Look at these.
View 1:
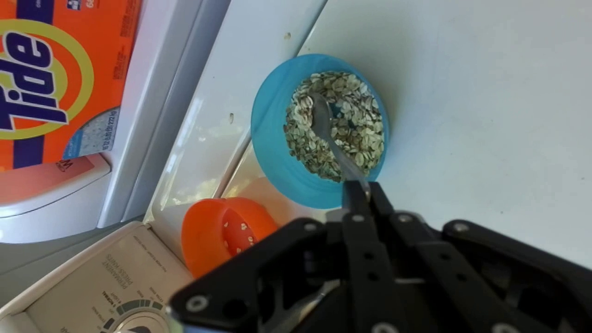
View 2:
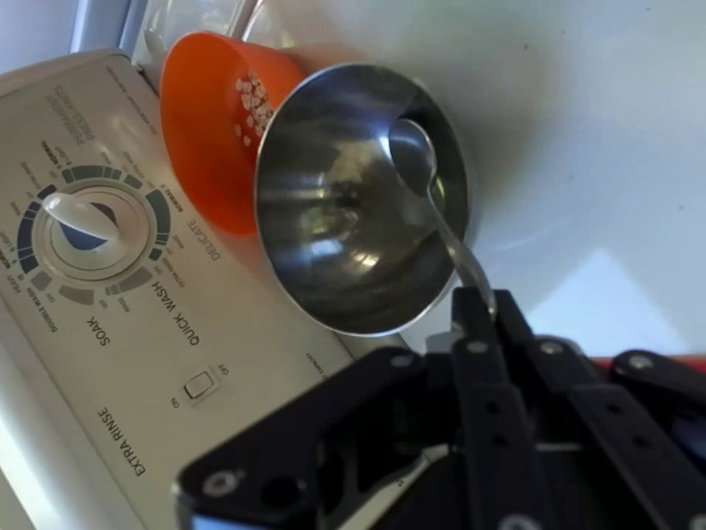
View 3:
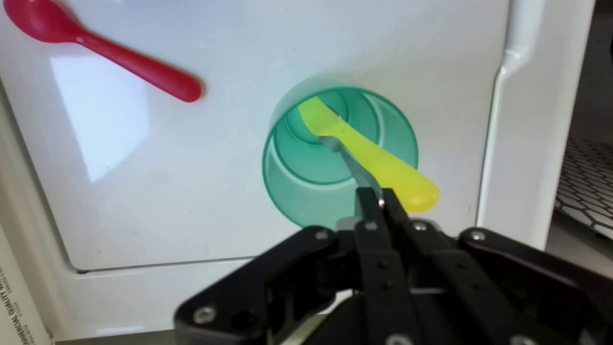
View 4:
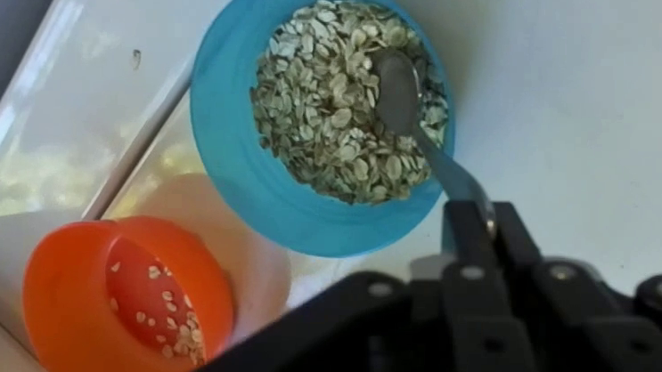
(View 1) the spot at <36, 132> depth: 38.2 cm
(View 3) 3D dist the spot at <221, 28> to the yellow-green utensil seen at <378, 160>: 18.9 cm
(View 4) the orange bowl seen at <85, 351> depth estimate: 39.2 cm
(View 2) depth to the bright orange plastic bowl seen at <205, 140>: 35.5 cm
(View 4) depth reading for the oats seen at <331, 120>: 29.4 cm
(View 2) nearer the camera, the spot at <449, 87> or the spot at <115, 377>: the spot at <449, 87>
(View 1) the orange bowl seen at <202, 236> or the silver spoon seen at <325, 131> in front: the silver spoon
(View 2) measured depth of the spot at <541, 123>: 24.1 cm
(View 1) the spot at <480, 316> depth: 7.3 cm
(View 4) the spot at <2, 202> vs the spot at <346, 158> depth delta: 12.2 cm
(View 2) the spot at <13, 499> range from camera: 44.4 cm
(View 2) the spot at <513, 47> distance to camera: 24.0 cm
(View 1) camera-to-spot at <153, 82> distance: 42.1 cm
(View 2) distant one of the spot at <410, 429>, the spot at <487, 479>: the spot at <410, 429>
